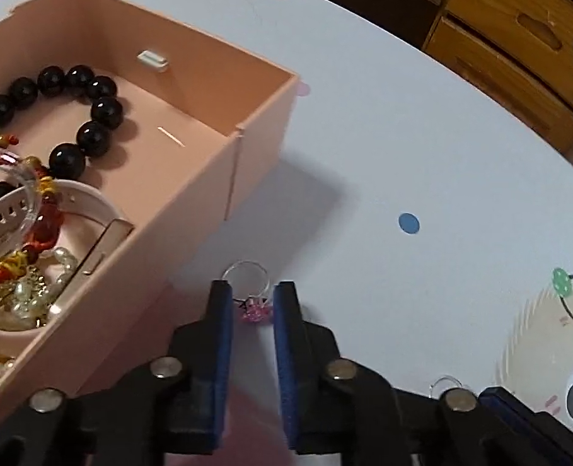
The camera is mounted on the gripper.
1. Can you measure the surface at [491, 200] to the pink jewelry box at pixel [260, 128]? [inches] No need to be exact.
About 5 in apart.
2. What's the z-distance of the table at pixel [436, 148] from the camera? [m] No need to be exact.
0.20 m or so.
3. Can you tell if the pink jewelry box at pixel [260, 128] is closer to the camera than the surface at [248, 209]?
Yes
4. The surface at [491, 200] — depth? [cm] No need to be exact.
I'd say 19 cm.
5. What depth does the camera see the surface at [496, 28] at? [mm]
Looks like 520 mm.
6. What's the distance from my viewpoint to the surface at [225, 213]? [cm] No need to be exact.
About 14 cm from the camera.
